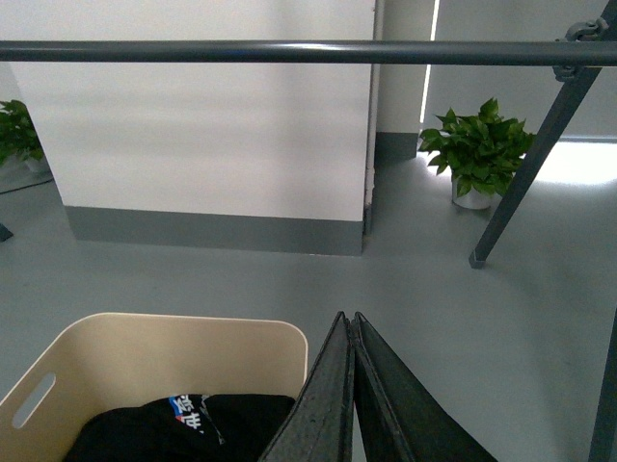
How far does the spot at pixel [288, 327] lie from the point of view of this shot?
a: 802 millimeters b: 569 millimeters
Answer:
b: 569 millimeters
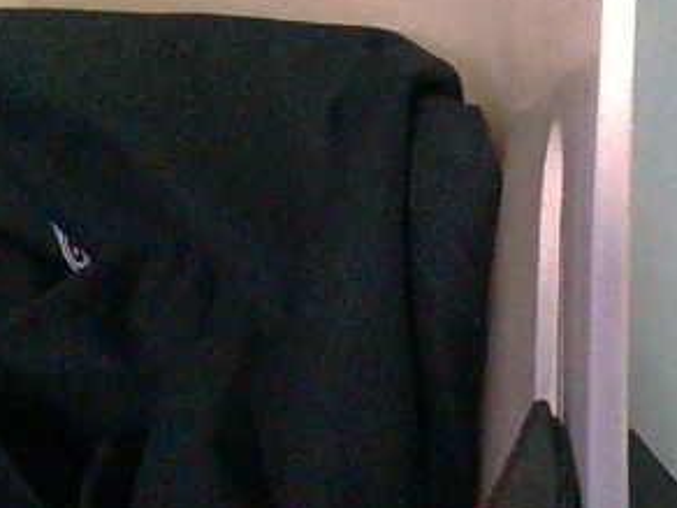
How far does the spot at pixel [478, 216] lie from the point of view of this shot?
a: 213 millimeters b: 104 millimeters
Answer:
a: 213 millimeters
